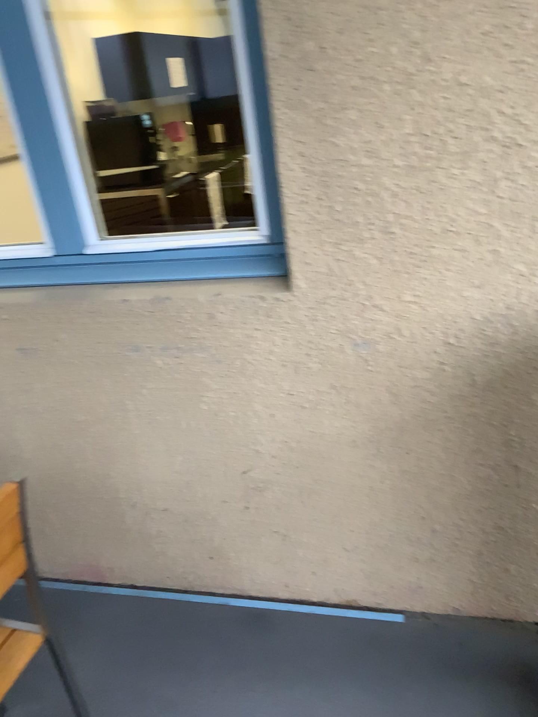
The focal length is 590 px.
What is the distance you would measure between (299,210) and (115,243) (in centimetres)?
60

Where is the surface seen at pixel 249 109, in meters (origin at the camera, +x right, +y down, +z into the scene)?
(-0.04, -0.58, 1.42)

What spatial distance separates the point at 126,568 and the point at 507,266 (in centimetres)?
149

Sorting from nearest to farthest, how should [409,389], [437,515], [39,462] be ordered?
1. [409,389]
2. [437,515]
3. [39,462]

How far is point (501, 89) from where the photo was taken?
1.11m

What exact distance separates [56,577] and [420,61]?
1.90m

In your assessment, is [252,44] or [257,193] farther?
[257,193]

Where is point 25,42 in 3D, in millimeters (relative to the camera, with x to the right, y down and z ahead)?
(-591, -753, 1451)

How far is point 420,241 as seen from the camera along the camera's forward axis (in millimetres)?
1268

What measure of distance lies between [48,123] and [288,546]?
1.33 metres

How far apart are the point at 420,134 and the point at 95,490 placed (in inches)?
53.7

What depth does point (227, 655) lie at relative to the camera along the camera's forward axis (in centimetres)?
167

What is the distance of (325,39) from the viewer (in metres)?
1.15

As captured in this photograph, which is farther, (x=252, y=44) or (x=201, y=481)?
(x=201, y=481)

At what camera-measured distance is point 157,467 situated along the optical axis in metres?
1.73

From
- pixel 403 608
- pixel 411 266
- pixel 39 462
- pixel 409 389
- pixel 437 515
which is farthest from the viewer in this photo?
pixel 39 462

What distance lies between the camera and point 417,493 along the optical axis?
1.55 m

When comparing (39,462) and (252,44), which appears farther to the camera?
(39,462)

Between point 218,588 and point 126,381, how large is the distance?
0.75 m

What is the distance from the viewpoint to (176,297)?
148cm

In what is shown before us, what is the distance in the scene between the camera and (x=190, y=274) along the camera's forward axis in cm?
153

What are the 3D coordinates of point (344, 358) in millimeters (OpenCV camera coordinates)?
(185, 19, 1432)

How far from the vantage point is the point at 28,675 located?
1590 millimetres
